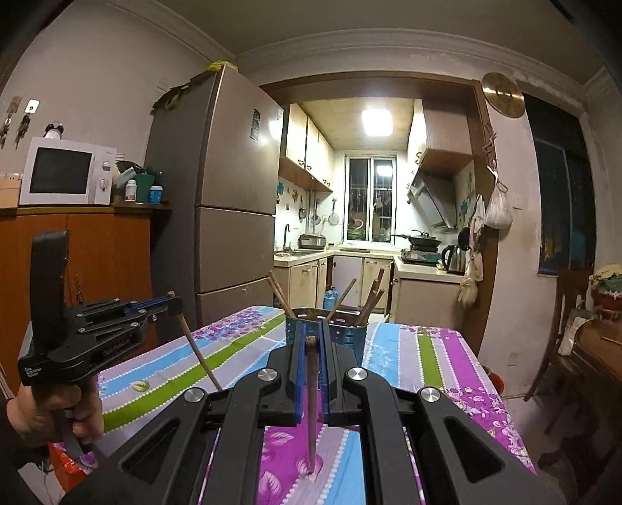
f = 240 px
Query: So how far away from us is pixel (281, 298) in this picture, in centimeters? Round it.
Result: It's about 42 centimeters away.
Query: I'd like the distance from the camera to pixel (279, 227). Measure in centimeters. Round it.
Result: The camera is 278 centimeters from pixel (279, 227).
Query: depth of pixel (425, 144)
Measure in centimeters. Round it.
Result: Its depth is about 143 centimeters.
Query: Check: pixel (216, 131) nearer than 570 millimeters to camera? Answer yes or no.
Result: no
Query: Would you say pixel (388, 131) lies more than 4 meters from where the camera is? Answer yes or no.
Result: no
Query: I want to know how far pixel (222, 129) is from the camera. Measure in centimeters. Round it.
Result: 86 centimeters from the camera.
